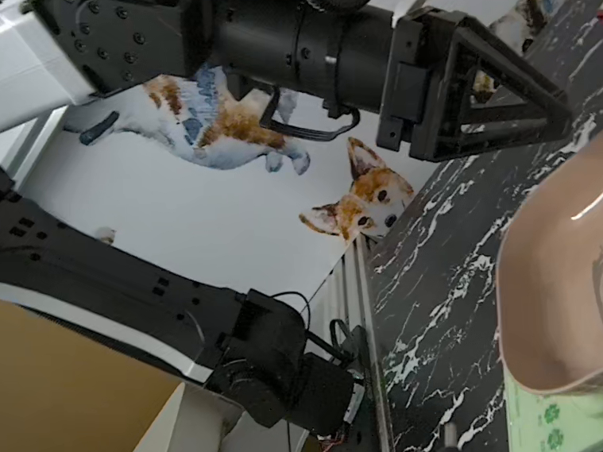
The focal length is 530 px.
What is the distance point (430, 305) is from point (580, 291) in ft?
0.810

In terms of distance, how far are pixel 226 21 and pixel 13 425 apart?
3.378ft

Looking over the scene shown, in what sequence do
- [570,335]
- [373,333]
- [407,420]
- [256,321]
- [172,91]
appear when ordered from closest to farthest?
[570,335]
[407,420]
[256,321]
[373,333]
[172,91]

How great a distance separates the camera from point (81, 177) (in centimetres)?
81.1

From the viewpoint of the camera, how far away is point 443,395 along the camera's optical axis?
0.433 metres

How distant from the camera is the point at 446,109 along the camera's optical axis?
0.259 meters

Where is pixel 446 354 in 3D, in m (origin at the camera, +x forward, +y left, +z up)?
(0.459, -0.127, -0.107)

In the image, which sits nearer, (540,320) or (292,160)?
(540,320)

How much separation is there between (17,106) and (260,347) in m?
0.250

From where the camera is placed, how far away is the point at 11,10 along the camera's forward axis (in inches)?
12.56

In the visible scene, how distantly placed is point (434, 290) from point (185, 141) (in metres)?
0.404

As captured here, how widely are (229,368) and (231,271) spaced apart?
1.269 ft

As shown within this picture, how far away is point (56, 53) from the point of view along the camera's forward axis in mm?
318

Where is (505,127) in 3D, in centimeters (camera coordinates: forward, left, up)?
(28.2, -11.4, 5.2)

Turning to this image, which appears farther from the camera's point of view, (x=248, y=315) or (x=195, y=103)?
(x=195, y=103)

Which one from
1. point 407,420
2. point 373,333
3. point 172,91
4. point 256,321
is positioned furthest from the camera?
point 172,91

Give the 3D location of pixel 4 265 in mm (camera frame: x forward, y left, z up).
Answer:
(458, 198, -25)

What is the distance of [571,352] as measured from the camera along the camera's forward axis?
0.269 m

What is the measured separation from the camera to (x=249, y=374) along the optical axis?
1.583 feet

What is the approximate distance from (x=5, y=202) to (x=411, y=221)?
40.7cm

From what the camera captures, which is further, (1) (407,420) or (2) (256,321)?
(2) (256,321)

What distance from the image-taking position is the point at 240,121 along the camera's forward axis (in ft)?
2.494

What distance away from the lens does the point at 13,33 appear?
31.8 centimetres
